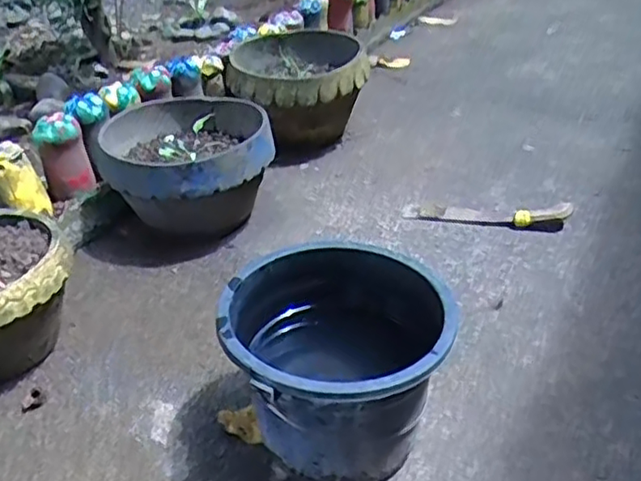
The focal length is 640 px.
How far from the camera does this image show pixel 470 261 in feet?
3.876

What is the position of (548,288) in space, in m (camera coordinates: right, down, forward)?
(0.385, 0.081, 1.084)

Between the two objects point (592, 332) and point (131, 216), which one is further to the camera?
point (131, 216)

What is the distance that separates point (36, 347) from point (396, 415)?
0.570m

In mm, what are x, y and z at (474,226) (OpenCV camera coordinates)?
(304, -28, 1265)

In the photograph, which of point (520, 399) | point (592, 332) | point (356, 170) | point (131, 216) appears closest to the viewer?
point (520, 399)

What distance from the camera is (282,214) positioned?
1364 millimetres

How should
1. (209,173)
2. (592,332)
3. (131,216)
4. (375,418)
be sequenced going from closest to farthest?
(375,418) → (592,332) → (209,173) → (131,216)

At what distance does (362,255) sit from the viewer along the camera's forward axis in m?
0.828

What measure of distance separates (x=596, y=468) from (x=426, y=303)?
300mm

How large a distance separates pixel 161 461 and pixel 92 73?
1583 mm

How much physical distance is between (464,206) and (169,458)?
0.771m

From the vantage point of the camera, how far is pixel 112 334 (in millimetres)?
1028

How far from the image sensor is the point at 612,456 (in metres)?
0.819

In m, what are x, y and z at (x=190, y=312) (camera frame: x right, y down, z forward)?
(-0.217, 0.120, 1.075)

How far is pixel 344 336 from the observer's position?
88.0cm

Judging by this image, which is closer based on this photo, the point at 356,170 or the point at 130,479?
the point at 130,479

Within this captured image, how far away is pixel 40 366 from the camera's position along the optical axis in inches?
38.20

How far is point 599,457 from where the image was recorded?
2.677ft

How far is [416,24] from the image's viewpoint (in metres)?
2.337

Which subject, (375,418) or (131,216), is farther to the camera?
(131,216)

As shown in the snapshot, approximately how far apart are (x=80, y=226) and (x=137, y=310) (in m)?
0.281

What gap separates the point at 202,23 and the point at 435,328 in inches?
83.64
